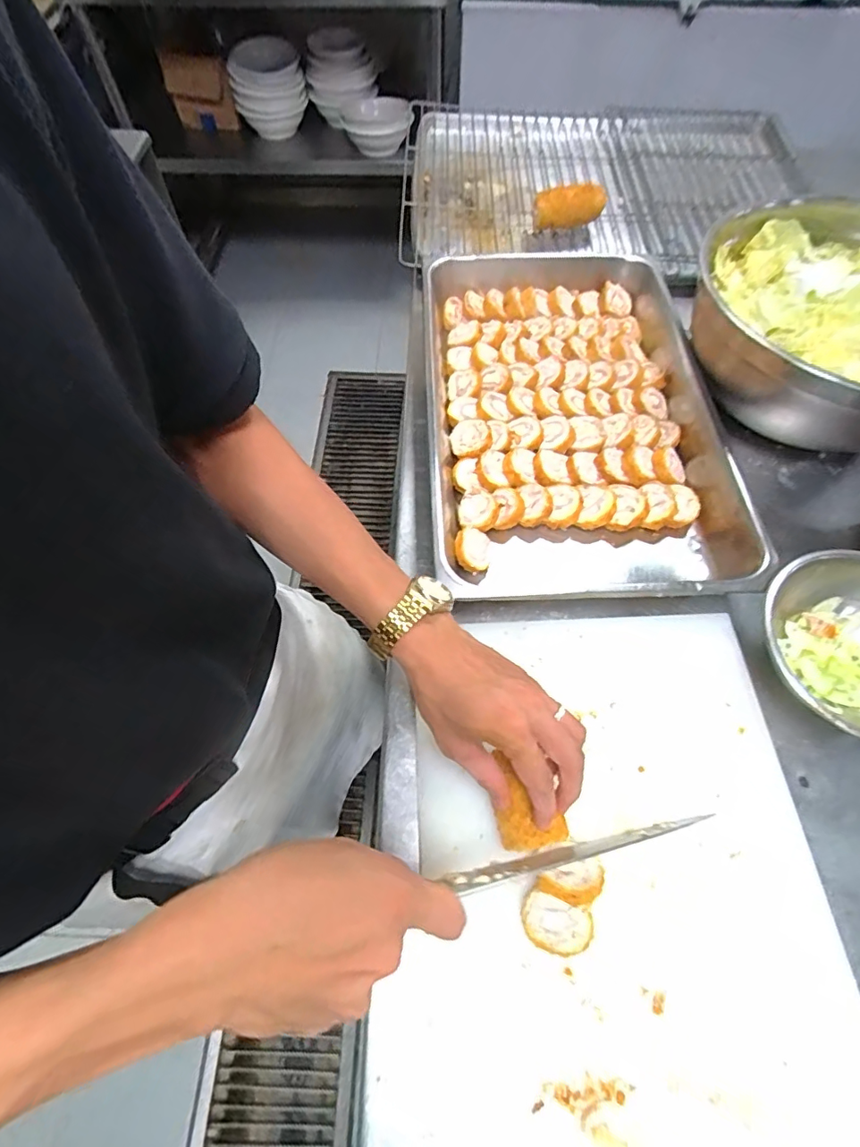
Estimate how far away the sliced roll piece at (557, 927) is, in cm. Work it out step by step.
Endpoints: (520, 911), (593, 938)
True span ≈ 5.7 cm
Span in the image = sqrt((593 - 520)^2 + (938 - 911)^2) = 78 px
Focal length ≈ 510 px
Depth = focal length * true span / span in the image = 510 * 5.7 / 78 = 37.3 cm
